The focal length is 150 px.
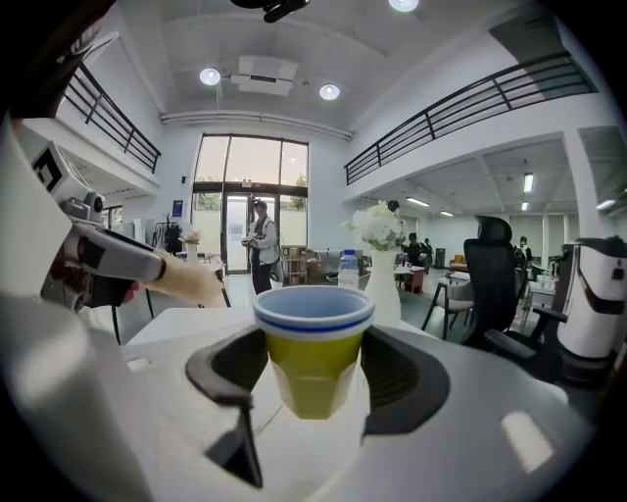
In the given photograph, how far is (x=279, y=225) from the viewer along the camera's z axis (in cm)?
435.6

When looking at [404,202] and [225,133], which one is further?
[404,202]

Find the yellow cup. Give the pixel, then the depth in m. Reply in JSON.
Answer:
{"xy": [314, 358], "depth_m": 0.066}

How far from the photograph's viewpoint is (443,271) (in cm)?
456.5

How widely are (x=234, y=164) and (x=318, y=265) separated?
3.953 meters

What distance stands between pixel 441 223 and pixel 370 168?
388.9 centimetres

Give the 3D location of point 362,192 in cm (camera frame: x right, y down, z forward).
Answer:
(133.9, -162.1, 385.7)

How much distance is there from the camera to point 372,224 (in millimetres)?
258

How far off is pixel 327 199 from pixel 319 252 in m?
1.719

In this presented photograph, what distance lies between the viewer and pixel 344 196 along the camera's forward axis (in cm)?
465.6

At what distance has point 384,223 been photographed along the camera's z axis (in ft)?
0.817

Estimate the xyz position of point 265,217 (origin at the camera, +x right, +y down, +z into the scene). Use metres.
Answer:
(-0.689, -0.461, 1.945)

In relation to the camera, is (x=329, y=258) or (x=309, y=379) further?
(x=329, y=258)

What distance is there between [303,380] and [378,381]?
0.047 metres

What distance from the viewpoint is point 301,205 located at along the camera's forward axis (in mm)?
4538

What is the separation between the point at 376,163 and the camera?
3.352 meters

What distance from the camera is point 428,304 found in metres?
2.079

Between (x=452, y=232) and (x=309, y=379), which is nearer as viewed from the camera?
(x=309, y=379)

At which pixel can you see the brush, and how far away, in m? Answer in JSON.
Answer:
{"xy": [185, 279], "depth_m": 0.115}
